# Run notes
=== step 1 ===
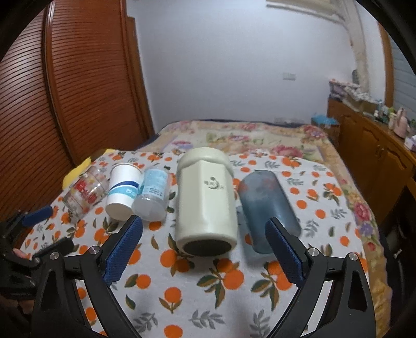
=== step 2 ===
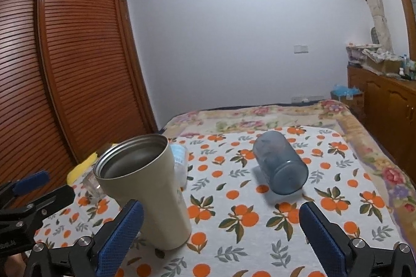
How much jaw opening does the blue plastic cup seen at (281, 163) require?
2.4 inches
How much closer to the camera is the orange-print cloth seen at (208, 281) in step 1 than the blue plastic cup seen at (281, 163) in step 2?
3.8 inches
